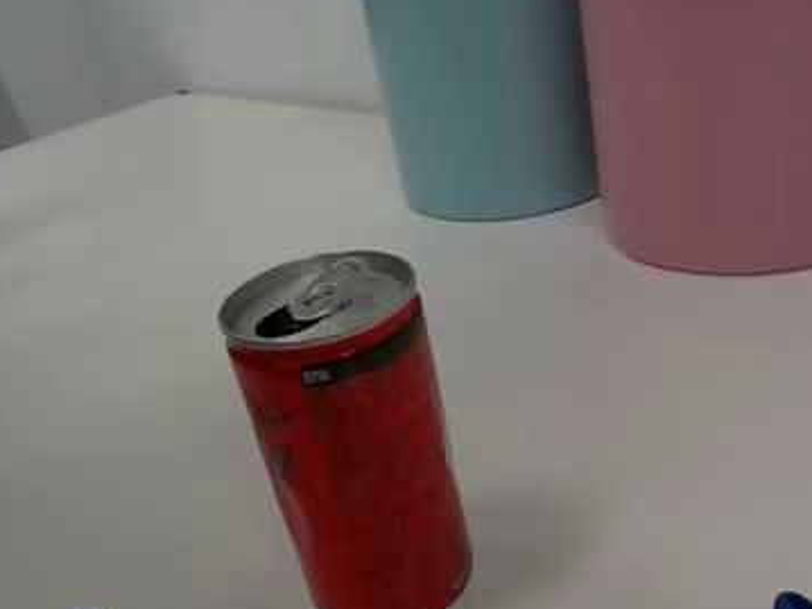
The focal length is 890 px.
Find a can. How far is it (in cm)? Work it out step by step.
Position in the image: (351, 474)
Edges: (265, 466), (443, 422)
Apparent size = √((443 − 265)² + (466 − 422)²) = 183 px
Real size ≈ 4.9 cm
Depth = focal length × real size / apparent size = 890 × 4.9 / 183 = 23.8 cm
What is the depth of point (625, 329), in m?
0.397
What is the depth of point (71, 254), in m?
0.613
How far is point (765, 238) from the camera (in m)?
0.408
